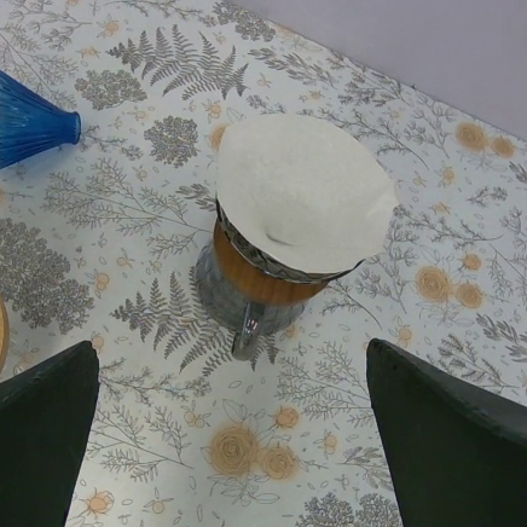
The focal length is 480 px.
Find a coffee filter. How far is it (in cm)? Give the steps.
Position in the image: (305, 191)
Edges: (219, 163), (388, 221)
Apparent span = sqrt((388 - 219)**2 + (221 - 163)**2) = 179 px
Real span ~ 10.8 cm
Distance from the camera = focal length * real span / apparent span = 480 * 10.8 / 179 = 29.0 cm
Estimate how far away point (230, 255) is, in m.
0.342
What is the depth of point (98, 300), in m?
0.436
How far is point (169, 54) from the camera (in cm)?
53.2
